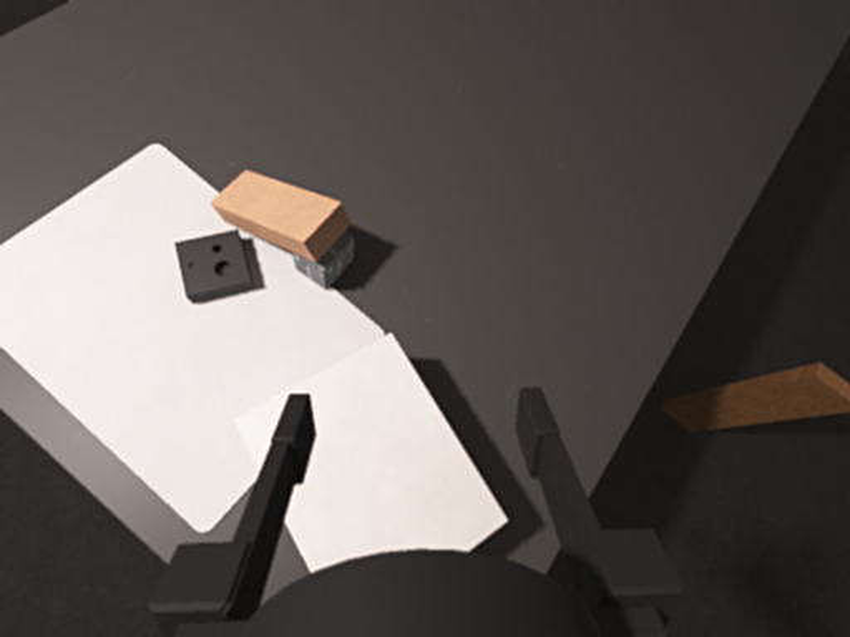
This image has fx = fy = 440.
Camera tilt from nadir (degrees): 21 degrees
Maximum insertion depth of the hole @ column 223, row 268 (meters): 0.011 meters
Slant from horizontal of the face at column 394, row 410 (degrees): 0 degrees
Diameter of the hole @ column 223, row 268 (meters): 0.020 meters
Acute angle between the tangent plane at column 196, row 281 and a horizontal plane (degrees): 0 degrees
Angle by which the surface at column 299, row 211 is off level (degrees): 26 degrees
